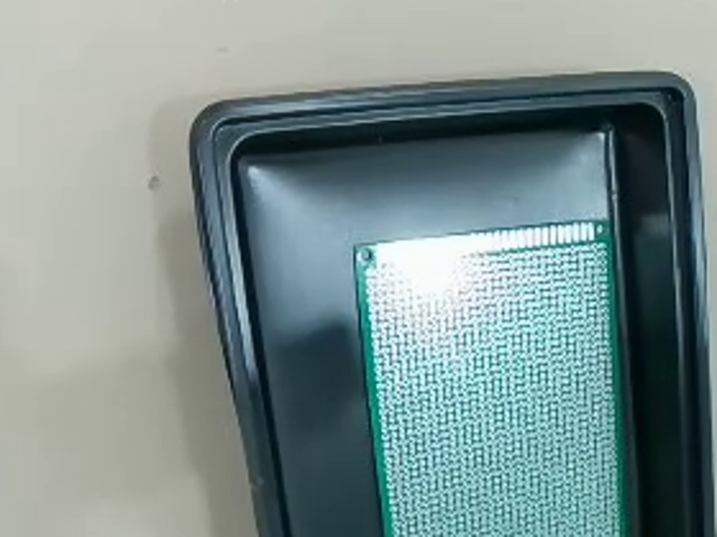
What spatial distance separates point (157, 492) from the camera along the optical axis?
0.25 m

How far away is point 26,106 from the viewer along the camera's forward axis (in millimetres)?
233

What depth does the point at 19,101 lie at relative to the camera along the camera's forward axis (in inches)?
9.14

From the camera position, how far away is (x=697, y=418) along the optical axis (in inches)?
10.11

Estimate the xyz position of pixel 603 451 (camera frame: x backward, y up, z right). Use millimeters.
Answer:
(-277, -57, 75)

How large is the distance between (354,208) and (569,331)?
0.246 feet

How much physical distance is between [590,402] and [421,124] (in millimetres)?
104

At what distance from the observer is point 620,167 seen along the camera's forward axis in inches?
10.35

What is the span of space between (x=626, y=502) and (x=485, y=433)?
57mm

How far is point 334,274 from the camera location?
24.9cm

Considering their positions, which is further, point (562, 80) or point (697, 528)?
point (697, 528)

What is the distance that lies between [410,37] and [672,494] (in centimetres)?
15.8

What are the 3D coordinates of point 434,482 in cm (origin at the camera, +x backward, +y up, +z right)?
(-26.4, -6.2, 2.1)

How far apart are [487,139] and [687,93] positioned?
0.189 feet

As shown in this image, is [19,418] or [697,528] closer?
[19,418]

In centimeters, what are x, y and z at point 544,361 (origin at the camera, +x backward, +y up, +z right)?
(-26.8, -2.8, 5.4)

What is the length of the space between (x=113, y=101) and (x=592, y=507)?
0.19 metres

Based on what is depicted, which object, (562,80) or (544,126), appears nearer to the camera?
(562,80)

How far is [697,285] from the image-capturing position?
9.86 inches

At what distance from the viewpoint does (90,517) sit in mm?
247

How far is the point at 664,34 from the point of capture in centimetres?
27.3
